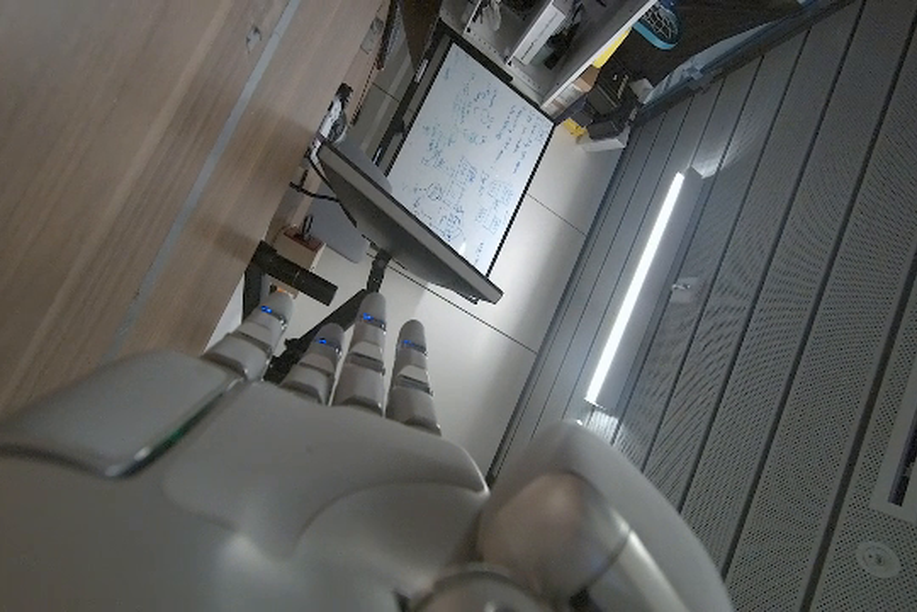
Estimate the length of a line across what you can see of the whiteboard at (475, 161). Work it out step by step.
Actual span ≈ 75.7 cm
Endpoints: (409, 129), (525, 186)
Apparent span = √((525 − 409)² + (186 − 129)²) = 129 px
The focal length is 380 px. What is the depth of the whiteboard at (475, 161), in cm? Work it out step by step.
Distance from the camera = focal length × actual span / apparent span = 380 × 75.7 / 129 = 223.0 cm
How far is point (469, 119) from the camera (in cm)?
219.0
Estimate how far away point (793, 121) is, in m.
1.65
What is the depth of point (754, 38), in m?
2.00
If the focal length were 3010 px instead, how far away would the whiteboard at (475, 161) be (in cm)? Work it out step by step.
Distance from the camera = focal length × actual span / apparent span = 3010 × 75.7 / 129 = 1766.3 cm
